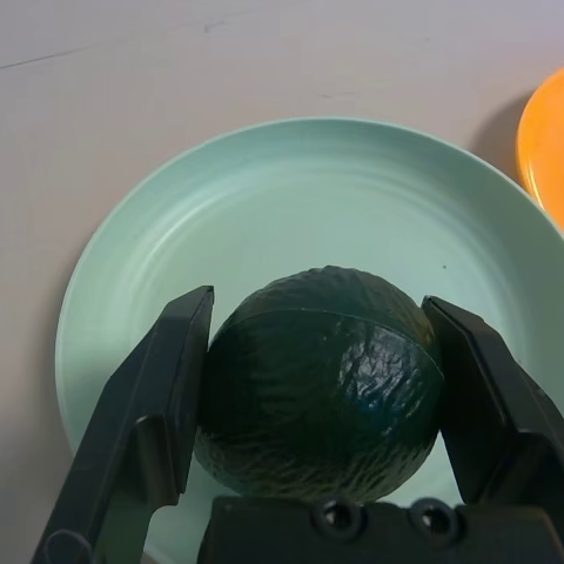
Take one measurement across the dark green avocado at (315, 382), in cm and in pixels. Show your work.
Actual span: about 5.0 cm
Edges: (204, 373), (441, 394)
Span in pixels = sqrt((441 - 204)^2 + (394 - 373)^2) = 238 px
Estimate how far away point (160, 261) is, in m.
0.203
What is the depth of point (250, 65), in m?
0.262
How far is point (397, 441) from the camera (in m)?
0.089
